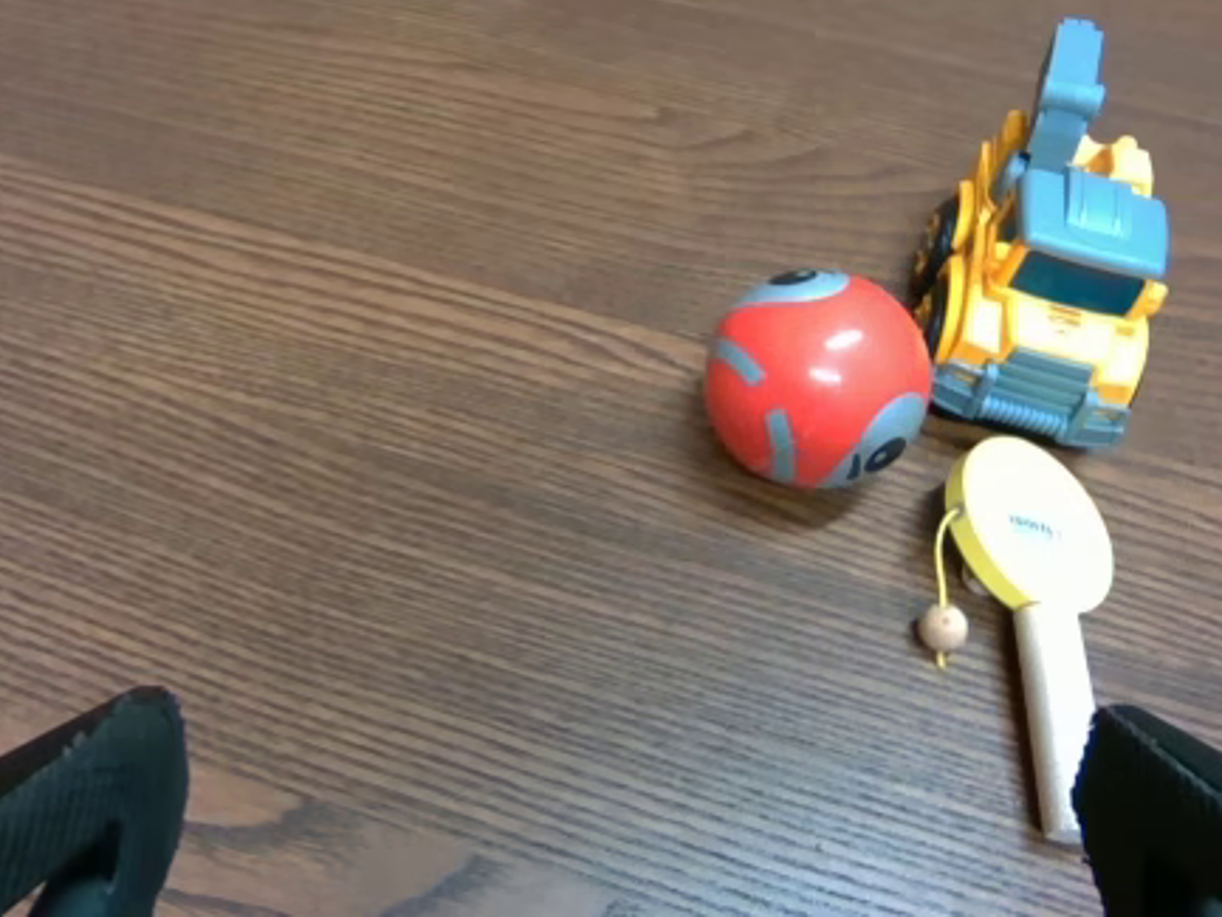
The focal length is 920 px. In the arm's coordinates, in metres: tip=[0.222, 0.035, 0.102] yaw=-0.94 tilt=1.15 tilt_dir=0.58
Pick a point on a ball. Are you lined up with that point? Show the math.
Ball: pixel (819, 373)
Spot straight below the gripper: below the image
Gap right in the image ≈ 0.049 m
Gap up in the image ≈ 0.111 m
Image right, in the arm's axes = (cos(yaw), sin(yaw)) = (cos(-0.94), sin(-0.94)) = (0.590, -0.808)
Image up, in the arm's axes = (-sin(yaw), cos(yaw)) = (0.808, 0.590)
Move = gap right * image right + gap up * image up = 0.049 * (0.590, -0.808) + 0.111 * (0.808, 0.590) = (0.119, 0.026) m
Goal = tip + move = (0.222, 0.035) + (0.119, 0.026) = (0.341, 0.061) m
Distance to move = sqrt(0.119^2 + 0.026^2) = 0.122 m
Lined up (within 0.02 m)? 0.122 >= 0.02, so no
